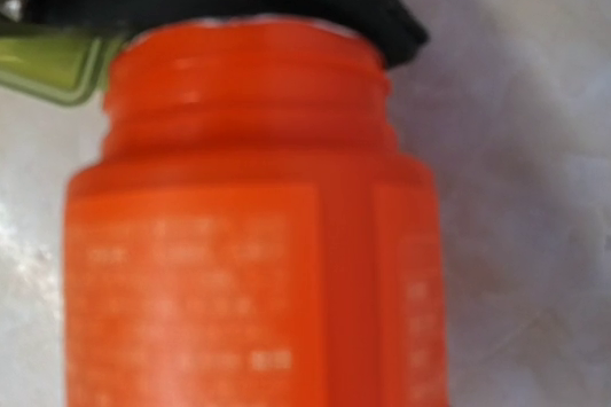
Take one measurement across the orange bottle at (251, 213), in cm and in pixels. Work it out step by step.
True size: about 4.5 cm
Opposite edges: (67, 213), (436, 213)
Size in the image = 436 - 67 = 369 px
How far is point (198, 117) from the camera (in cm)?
6.5
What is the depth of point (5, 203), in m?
0.133
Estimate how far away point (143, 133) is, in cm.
6.8
